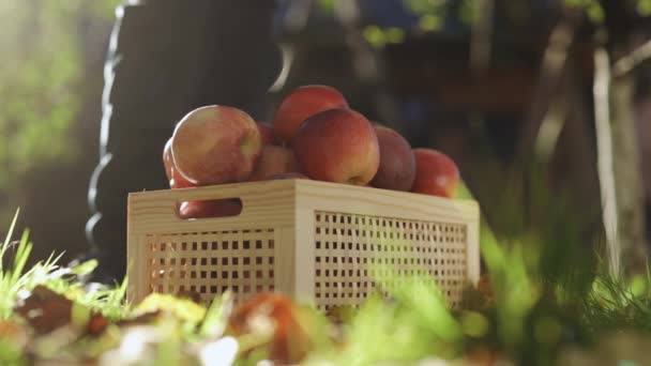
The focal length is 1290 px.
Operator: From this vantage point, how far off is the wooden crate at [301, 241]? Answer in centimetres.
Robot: 106.5 centimetres.
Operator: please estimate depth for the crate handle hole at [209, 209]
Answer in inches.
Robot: 45.4 inches.
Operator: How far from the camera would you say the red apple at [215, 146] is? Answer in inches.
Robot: 45.1 inches.
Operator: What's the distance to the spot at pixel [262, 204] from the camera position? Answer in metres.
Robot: 1.079 metres.
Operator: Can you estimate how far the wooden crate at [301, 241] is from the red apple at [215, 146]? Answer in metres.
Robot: 0.138 metres.
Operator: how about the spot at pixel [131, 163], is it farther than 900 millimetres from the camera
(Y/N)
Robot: Y.
